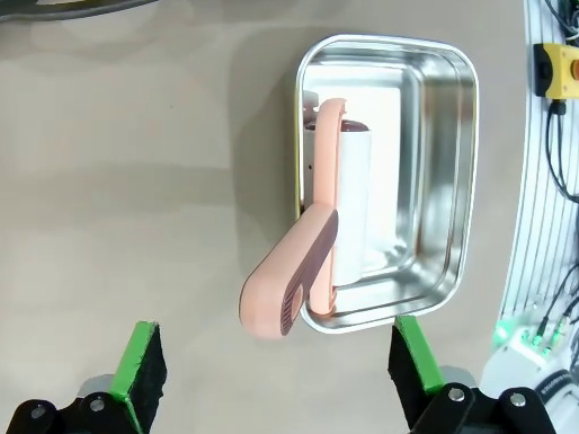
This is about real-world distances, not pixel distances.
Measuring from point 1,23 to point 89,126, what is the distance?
0.089 metres

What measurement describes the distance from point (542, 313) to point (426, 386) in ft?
2.263

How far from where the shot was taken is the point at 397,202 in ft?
1.022

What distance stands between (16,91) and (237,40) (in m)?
0.147

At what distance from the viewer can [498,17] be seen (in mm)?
292

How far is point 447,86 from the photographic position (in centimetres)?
26.0

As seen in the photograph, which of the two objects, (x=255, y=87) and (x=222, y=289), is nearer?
(x=255, y=87)

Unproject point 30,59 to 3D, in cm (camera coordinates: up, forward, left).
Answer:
(9.9, 20.7, 16.1)

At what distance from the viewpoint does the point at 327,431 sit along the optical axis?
368 millimetres

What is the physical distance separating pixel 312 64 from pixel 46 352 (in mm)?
286

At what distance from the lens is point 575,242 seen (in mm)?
634

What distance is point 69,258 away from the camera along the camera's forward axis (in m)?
0.250

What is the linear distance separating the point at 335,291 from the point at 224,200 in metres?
0.094

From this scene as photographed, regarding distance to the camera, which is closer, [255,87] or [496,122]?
[255,87]

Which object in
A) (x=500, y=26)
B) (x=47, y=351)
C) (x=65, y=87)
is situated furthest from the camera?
(x=500, y=26)

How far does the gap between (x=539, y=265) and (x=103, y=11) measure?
0.706 metres

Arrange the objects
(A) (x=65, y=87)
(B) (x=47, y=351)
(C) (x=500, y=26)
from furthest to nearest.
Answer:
(C) (x=500, y=26)
(B) (x=47, y=351)
(A) (x=65, y=87)

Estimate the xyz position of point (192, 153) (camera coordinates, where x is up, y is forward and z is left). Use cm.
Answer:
(4.1, 25.6, 6.3)

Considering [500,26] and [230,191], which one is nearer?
[230,191]

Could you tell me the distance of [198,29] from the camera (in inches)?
9.24

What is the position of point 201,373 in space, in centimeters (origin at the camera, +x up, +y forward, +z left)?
(-12.5, 30.6, 7.0)

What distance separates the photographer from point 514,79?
0.315m

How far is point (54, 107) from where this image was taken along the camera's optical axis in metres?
0.221
